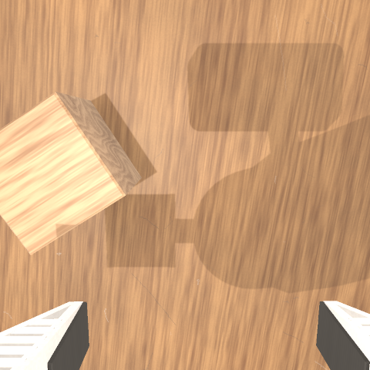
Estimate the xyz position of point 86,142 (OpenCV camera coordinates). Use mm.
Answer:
(-39, -17, 131)

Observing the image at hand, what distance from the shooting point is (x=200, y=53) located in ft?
0.561

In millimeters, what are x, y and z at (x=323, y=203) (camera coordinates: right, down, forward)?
(78, 10, 184)

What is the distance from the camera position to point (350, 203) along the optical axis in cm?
18.4

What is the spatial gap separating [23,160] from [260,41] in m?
0.128

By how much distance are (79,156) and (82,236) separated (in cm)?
7.2

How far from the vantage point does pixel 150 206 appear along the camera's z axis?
18.6 cm

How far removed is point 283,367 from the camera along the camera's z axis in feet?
0.666

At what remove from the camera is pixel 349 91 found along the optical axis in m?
0.173

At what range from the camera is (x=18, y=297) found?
0.645 ft

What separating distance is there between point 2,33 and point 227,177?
13.9cm

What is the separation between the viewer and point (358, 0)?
0.166 m

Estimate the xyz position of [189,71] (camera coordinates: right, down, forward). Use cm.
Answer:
(0.2, -6.0, 17.3)

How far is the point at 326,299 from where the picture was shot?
0.639 feet

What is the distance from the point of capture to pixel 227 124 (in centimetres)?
17.7
